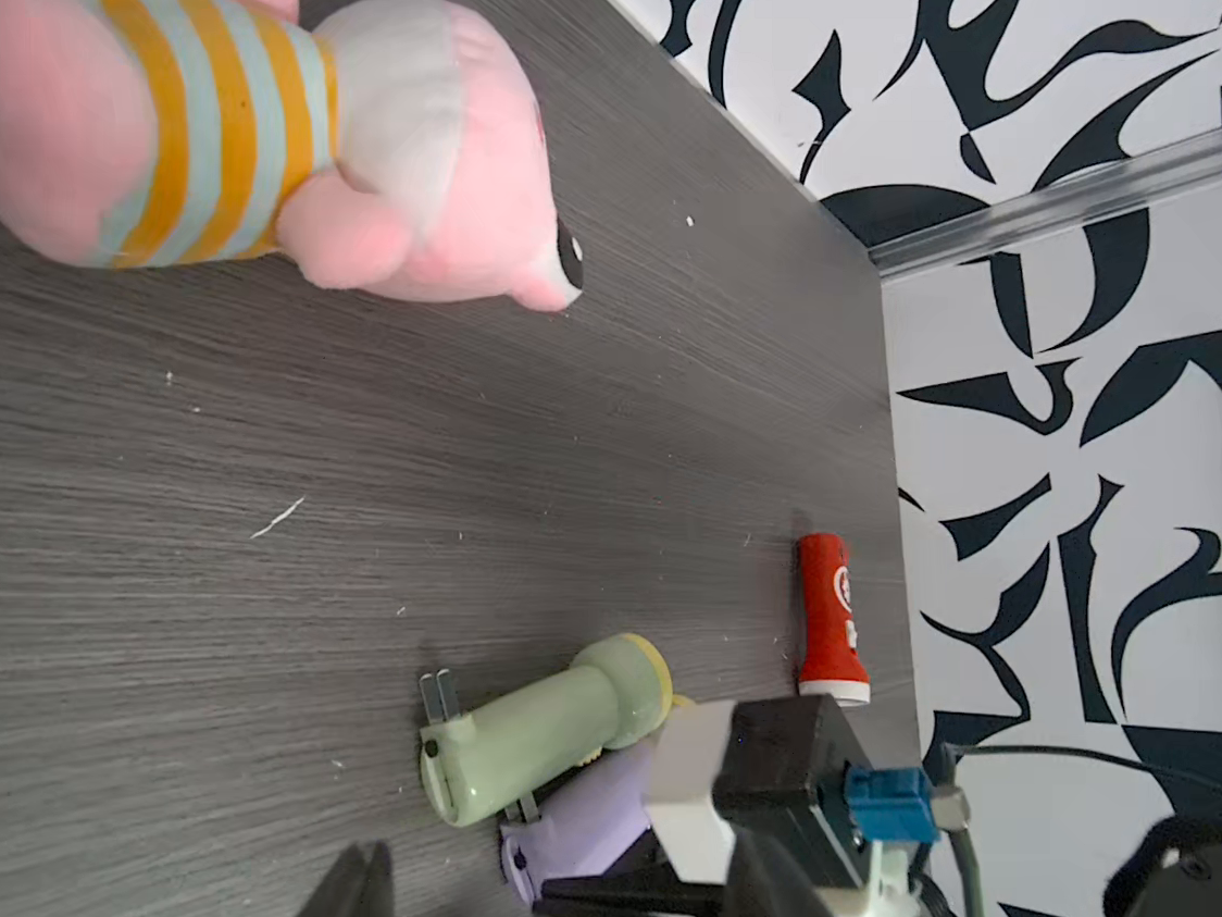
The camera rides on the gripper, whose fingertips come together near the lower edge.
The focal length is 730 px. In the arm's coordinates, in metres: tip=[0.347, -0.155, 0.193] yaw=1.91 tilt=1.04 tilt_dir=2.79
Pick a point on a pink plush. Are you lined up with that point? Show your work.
Pink plush: pixel (221, 113)
Where the gripper would land if it went straight down: (98, 771)
Offset right in the image ≈ -0.017 m (as if seen from straight overhead; perspective puts the point's pixel right of the landing spot)
Offset up in the image ≈ 0.157 m
Image right, in the arm's axes = (cos(yaw), sin(yaw)) = (cos(1.91), sin(1.91)) = (-0.333, 0.943)
Image up, in the arm's axes = (-sin(yaw), cos(yaw)) = (-0.943, -0.333)
Move = offset right × image right + offset up × image up = -0.017 × (-0.333, 0.943) + 0.157 × (-0.943, -0.333) = (-0.142, -0.068) m
New position = tip + move = (0.347, -0.155) + (-0.142, -0.068) = (0.205, -0.223) m
Length of the move = √((-0.142)² + (-0.068)²) = 0.157 m
Lined up (within 0.02 m)? 0.157 ≥ 0.02, so no
